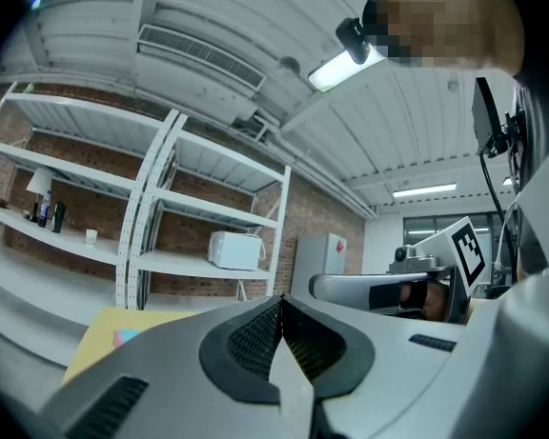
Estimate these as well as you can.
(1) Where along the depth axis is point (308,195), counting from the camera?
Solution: 99 in.
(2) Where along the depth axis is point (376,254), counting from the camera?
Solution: 140 in.
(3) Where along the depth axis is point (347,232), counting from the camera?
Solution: 129 in.
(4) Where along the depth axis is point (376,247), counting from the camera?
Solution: 142 in.
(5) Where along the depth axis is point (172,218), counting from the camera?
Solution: 50 in.
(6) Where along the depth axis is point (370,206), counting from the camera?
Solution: 150 in.
